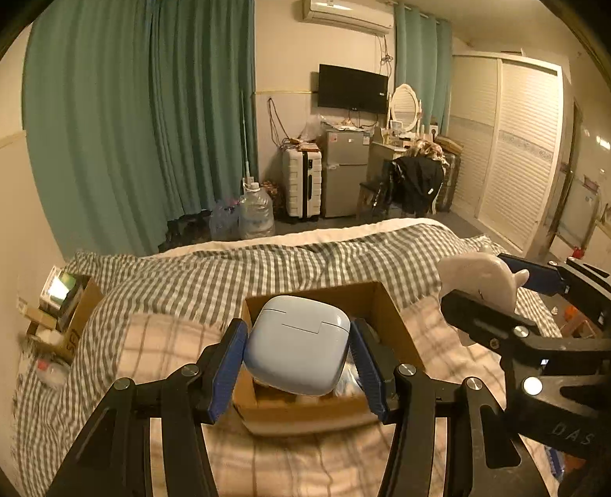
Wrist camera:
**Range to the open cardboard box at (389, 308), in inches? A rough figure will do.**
13 inches

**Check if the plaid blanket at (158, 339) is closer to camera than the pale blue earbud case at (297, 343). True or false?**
False

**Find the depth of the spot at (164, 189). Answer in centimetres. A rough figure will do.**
192 centimetres

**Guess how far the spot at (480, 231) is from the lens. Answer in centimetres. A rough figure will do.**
214 centimetres

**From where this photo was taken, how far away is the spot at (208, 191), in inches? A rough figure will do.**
84 inches

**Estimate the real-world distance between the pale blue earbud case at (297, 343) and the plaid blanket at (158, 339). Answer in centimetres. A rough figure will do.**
30 centimetres

